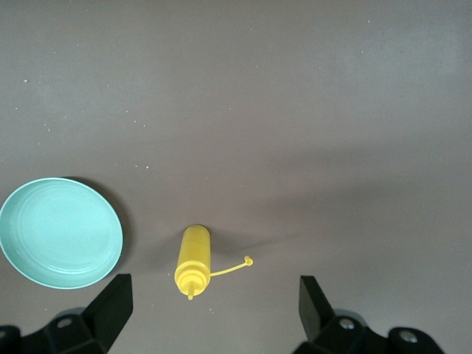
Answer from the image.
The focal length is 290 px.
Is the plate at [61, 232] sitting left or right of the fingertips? My answer: left.
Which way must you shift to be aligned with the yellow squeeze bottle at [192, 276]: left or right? Left for the yellow squeeze bottle at [192, 276].
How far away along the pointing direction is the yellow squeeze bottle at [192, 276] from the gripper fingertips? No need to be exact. About 19 centimeters.
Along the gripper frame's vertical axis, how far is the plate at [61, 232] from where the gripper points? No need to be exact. Move the gripper 7 centimeters down.
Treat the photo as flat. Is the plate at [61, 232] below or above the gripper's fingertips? The plate at [61, 232] appears above the gripper's fingertips in the photo.
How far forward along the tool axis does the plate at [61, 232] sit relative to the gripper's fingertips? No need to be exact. Something like 32 centimeters.
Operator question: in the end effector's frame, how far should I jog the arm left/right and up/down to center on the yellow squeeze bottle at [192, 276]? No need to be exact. Move 5 centimeters left and 9 centimeters down.
